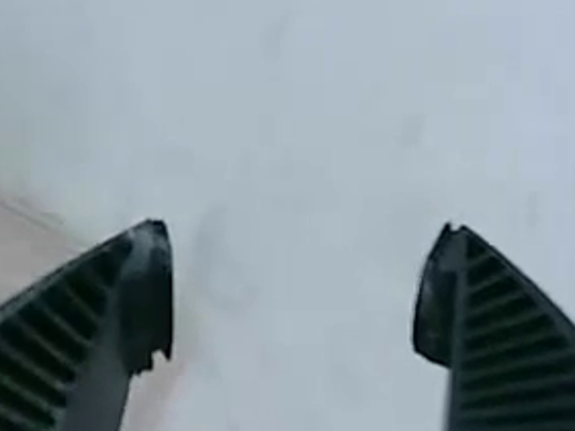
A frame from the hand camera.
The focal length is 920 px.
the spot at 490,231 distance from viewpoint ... 29.7 centimeters.
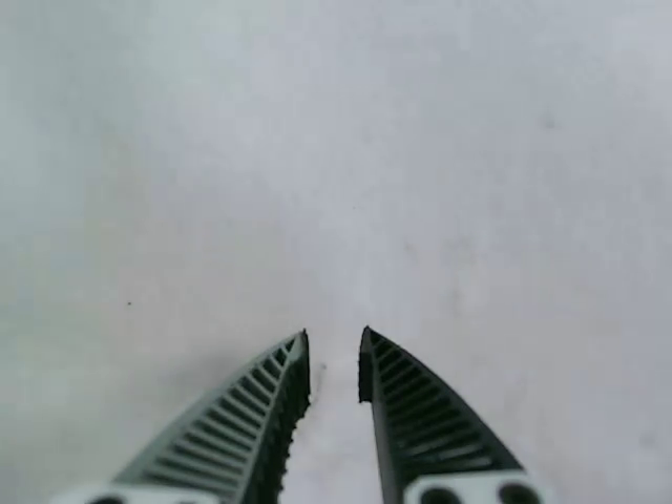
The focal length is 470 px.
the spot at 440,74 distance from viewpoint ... 18.0 centimeters.
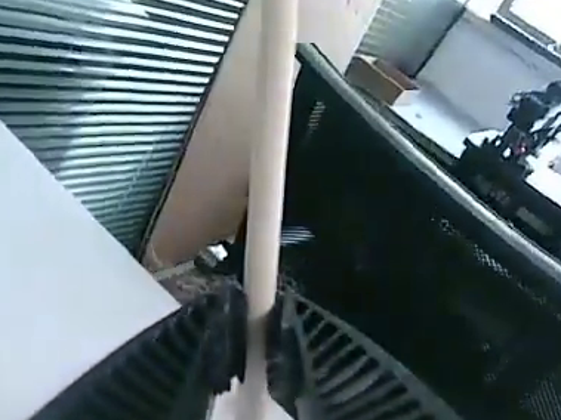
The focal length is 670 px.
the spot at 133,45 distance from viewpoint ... 113.4 centimeters.
